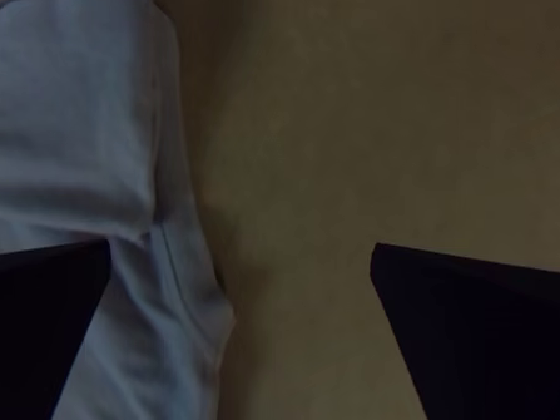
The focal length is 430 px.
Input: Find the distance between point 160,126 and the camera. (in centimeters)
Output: 21.1 centimeters
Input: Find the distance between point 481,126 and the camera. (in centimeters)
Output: 23.6 centimeters
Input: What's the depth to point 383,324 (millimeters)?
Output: 232 millimeters
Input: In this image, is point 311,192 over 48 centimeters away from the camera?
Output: nope
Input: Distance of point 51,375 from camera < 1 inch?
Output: nope
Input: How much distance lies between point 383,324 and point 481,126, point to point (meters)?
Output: 0.128 meters
